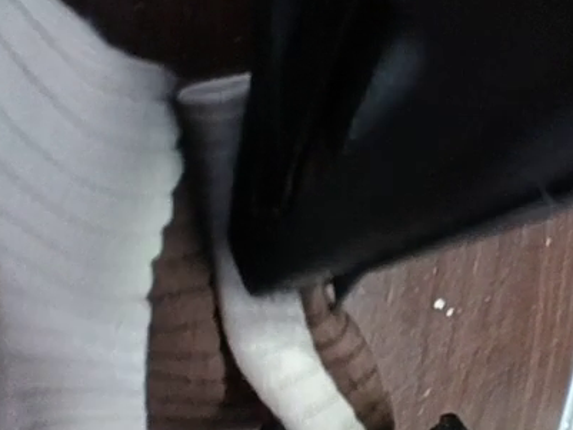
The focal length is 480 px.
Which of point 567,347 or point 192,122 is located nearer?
point 192,122

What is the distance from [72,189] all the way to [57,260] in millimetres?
13

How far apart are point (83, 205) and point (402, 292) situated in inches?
3.53

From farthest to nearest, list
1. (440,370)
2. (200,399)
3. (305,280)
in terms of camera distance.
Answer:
(440,370) → (200,399) → (305,280)

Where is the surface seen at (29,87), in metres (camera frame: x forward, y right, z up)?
(0.072, -0.044, 0.020)

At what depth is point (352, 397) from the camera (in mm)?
95

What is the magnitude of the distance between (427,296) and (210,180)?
3.19 inches

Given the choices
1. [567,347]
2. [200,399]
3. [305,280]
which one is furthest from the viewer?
[567,347]

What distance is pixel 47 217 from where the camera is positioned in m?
0.077

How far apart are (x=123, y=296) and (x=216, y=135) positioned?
0.035 metres

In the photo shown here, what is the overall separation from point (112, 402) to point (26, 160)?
49 millimetres

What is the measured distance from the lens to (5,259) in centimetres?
7.3

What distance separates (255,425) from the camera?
112 mm

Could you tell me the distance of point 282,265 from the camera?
0.246 ft

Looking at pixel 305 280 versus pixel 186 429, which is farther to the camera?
pixel 186 429

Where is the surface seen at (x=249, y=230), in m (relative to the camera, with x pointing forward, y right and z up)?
(0.083, -0.006, -0.003)

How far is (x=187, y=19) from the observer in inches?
3.46

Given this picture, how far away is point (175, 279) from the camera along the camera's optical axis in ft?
0.304

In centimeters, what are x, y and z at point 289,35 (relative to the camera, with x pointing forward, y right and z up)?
(7.0, 0.0, 2.7)

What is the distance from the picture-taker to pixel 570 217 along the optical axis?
0.612 feet

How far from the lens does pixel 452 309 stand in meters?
0.147

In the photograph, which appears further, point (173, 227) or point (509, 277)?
point (509, 277)

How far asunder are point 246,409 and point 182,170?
0.059m
